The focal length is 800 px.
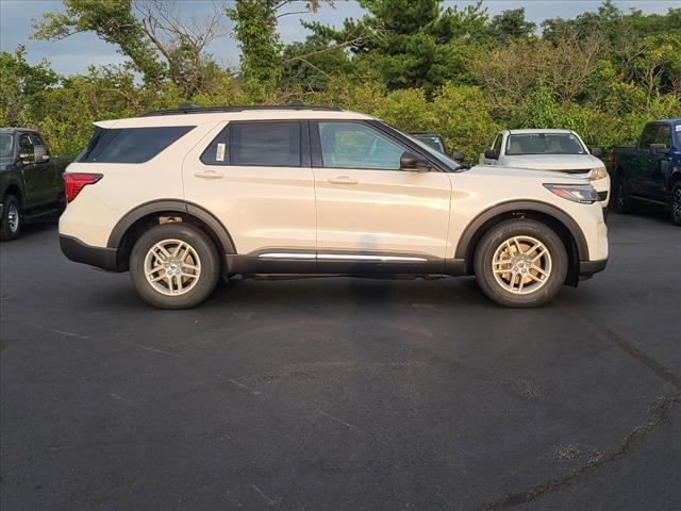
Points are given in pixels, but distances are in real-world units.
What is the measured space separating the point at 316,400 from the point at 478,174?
3333 mm

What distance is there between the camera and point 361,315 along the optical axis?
7.03 meters

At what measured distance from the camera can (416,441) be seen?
13.5ft

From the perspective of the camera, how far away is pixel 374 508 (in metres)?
3.40

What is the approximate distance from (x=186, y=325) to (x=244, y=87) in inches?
943

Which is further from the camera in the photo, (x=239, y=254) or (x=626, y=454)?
(x=239, y=254)

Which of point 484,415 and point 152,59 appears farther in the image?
point 152,59

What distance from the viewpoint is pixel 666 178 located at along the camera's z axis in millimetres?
14016

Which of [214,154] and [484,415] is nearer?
[484,415]

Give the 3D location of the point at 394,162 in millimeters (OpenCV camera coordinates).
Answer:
(489, -848, 7270)

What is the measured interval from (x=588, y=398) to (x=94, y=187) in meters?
4.87

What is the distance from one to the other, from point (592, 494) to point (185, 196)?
485 centimetres

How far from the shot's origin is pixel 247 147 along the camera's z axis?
7453 mm

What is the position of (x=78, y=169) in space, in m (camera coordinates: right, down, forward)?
(-2.48, -0.81, 7.55)

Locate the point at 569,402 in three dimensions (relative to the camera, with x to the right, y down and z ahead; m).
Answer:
(1.34, 0.86, 4.66)

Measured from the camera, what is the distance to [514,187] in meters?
7.21

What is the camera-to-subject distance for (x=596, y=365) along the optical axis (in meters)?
5.43

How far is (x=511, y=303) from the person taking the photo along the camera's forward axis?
284 inches

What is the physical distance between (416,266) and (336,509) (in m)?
3.99

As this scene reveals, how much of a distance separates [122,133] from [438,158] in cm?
301

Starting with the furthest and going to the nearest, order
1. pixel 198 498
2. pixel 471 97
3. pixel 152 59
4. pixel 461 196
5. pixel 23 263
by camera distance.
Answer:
1. pixel 152 59
2. pixel 471 97
3. pixel 23 263
4. pixel 461 196
5. pixel 198 498

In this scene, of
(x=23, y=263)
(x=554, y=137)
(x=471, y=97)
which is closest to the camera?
(x=23, y=263)

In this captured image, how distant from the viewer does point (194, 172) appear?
738cm
